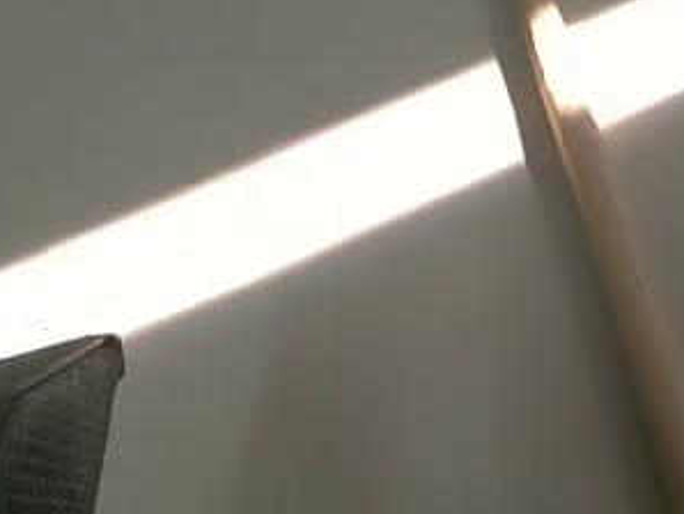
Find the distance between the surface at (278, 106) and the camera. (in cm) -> 18.5 centimeters.
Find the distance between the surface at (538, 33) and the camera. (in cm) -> 17.8 centimeters.
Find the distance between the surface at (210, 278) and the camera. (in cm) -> 16.4 centimeters.
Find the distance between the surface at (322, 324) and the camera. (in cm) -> 15.1 centimeters.
